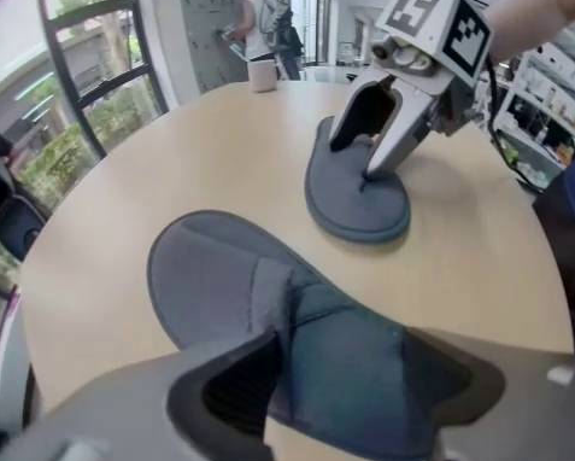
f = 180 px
Q1. What's the z-distance of the spot at 364,234 from the camera? Roughly is fine.
A1. 0.14m

Q2. Need depth of the spot at 415,219 from the camera. Roughly is fine.
A2. 0.15m

Q3. Estimate how far the spot at 415,219 lies from the spot at 314,234 in the physical scene. Roughly is fine.
A3. 0.10m

Q4. I want the one farther from the camera, the spot at 395,317 or the spot at 314,234.
A4. The spot at 314,234

Q5. At what distance from the camera does the spot at 498,237 appear? Roughly is fine.
A5. 0.11m

Q6. Distance of the spot at 224,114 from the lens? Roughly is fine.
A6. 0.40m

Q7. How far away from the viewer does the spot at 409,147 sit? Roughly is fine.
A7. 0.12m

